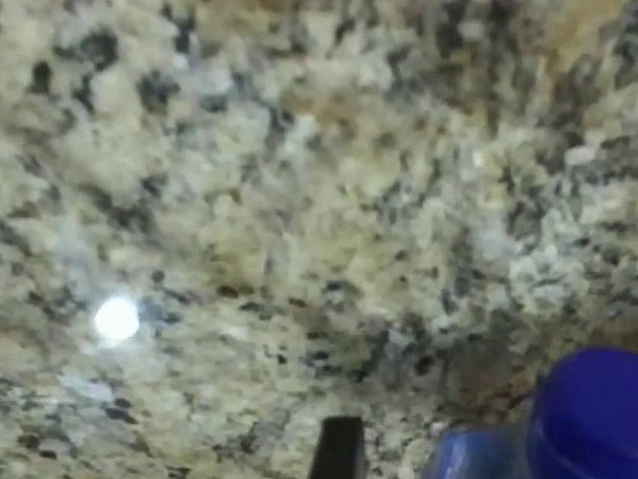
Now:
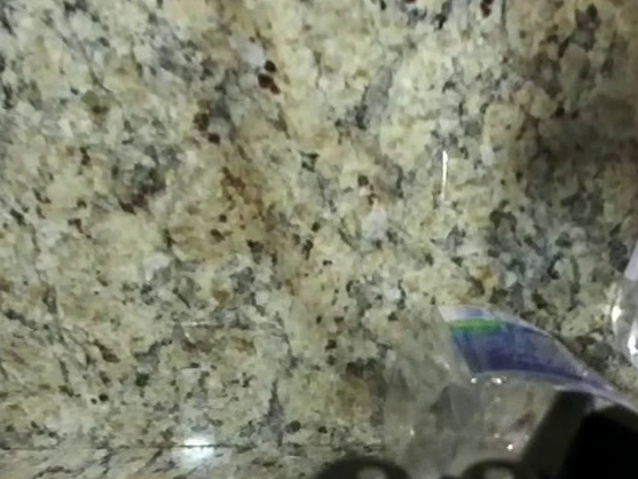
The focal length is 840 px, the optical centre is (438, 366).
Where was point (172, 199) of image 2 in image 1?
out of view
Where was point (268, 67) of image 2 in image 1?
[120, 404]
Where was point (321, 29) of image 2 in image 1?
[194, 376]
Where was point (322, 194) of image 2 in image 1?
out of view
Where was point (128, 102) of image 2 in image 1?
out of view
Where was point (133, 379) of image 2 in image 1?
out of view
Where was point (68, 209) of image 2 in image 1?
out of view
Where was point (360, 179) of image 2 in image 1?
out of view
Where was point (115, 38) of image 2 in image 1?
out of view
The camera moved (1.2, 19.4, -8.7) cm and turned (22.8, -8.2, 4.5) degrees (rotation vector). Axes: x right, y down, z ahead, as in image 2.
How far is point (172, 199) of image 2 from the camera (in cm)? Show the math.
In image 1: out of view, so can't triangulate
Depth by eye ≈ 30.0 cm
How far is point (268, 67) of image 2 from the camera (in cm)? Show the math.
In image 1: (120, 404)
Lens distortion: small
Corrected for the turn = (120, 404) rotated by (-22.8, 8.2, -4.5) degrees = (244, 778)
Shift in y = 778 − 67 = 711 px
Pixels from centre = 778 − 366 = 412 px
Depth = (focal length × move down − pixels from centre × move ahead) ÷ shift = (840 × 19.4 − 412 × (-8.7)) ÷ 711 = (16296 − (-3584.4)) ÷ 711 = 19880.4 ÷ 711 = 28.0 cm
